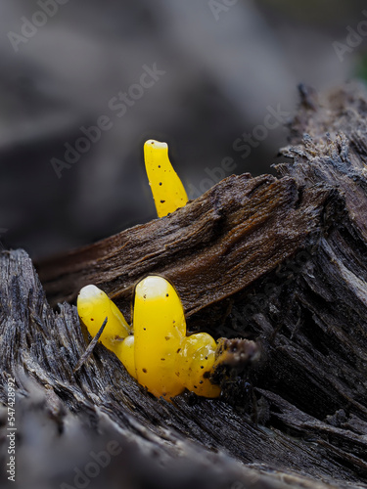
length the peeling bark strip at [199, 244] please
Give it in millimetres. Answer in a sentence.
The overall length of the peeling bark strip at [199, 244] works out to 24 millimeters.

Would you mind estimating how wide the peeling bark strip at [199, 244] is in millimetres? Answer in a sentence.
The peeling bark strip at [199, 244] has a width of 8 millimeters.

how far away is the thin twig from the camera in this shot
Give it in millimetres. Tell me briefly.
The thin twig is at a depth of 53 millimeters.

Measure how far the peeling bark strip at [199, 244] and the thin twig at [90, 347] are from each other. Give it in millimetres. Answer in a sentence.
The distance from the peeling bark strip at [199, 244] to the thin twig at [90, 347] is 12 millimeters.

